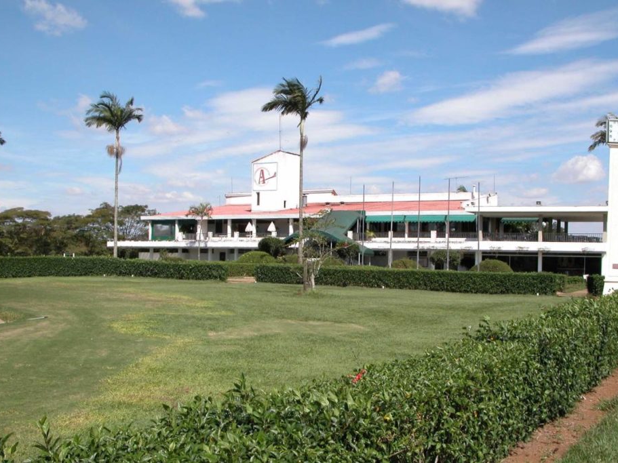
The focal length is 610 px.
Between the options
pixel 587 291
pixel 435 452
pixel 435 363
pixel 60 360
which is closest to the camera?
pixel 435 452

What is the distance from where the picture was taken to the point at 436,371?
5.76 metres

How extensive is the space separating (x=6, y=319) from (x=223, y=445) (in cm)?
1744

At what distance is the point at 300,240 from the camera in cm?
3084

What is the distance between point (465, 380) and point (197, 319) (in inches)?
562

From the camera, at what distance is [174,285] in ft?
110

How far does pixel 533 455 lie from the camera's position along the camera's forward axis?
6.68 metres

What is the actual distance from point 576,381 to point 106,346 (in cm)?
1001

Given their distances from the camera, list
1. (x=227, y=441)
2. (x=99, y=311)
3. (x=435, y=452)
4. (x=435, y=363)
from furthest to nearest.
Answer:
1. (x=99, y=311)
2. (x=435, y=363)
3. (x=435, y=452)
4. (x=227, y=441)

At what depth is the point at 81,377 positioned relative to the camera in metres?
11.0

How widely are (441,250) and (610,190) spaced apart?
2591 centimetres

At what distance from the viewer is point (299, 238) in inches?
1188

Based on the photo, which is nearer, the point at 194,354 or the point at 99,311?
the point at 194,354

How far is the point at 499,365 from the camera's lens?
612cm

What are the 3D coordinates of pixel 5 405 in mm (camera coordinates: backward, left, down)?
(-9117, 4509, 2583)

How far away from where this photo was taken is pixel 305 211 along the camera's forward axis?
58.8 metres

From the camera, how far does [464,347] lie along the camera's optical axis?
7.05 meters

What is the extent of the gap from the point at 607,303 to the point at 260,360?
22.4 ft

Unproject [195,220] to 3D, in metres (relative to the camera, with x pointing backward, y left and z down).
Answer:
(-64.98, 12.00, -1.15)

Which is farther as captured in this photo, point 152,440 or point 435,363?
point 435,363

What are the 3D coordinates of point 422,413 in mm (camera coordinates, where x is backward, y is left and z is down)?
(-4818, -894, 1432)

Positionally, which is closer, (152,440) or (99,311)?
(152,440)

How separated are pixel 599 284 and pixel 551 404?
2613 cm
